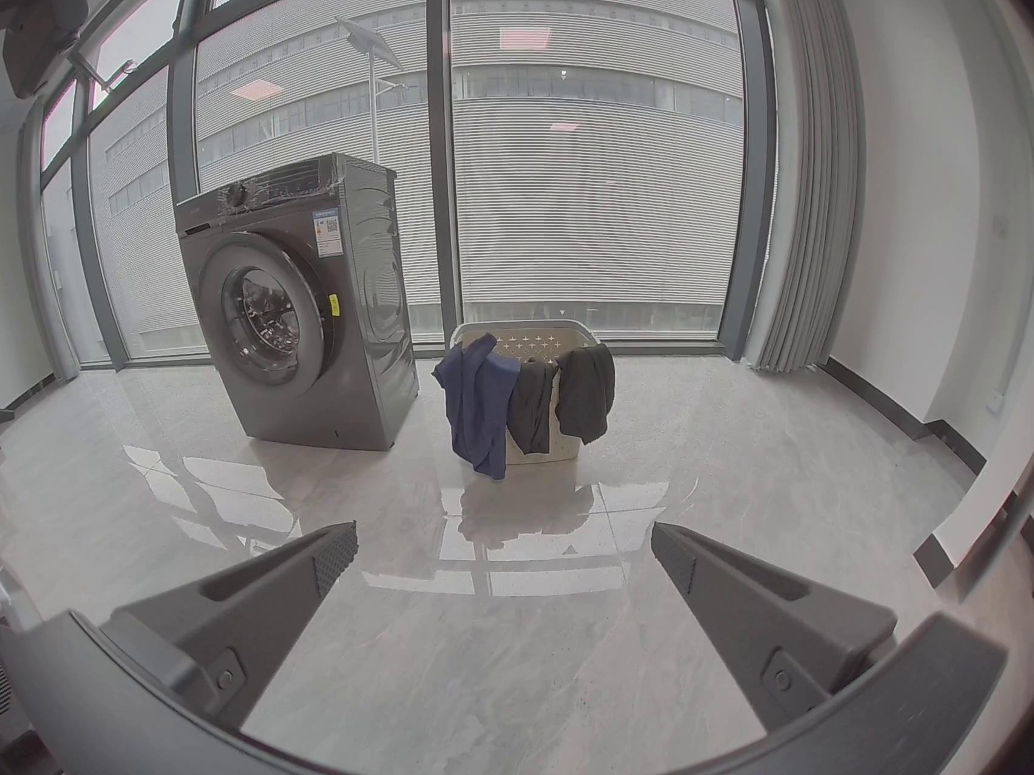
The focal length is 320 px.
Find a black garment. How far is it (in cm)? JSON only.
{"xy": [586, 369], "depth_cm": 71.4}
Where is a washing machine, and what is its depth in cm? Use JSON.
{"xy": [291, 253], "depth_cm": 63.6}
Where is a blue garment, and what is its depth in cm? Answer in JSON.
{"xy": [477, 379], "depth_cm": 69.5}
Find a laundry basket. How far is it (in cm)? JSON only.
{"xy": [521, 340], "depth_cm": 96.5}
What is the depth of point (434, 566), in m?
0.605
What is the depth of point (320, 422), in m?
0.894
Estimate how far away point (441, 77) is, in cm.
94.3
